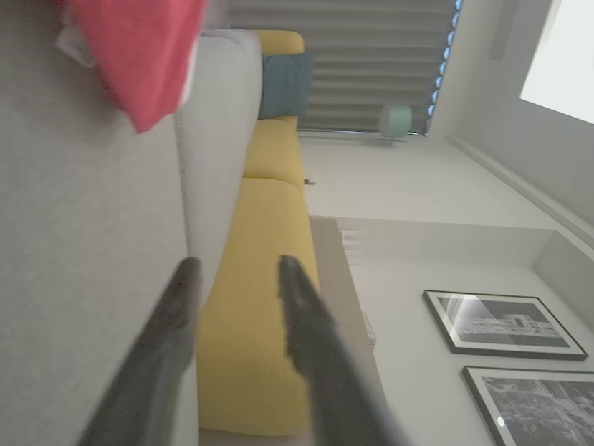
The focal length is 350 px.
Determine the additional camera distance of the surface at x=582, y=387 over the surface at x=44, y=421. 4.6 feet
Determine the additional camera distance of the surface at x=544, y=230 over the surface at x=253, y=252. 3.6 feet
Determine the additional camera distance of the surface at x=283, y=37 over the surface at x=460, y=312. 2.4 feet
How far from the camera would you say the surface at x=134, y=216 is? 0.8 feet
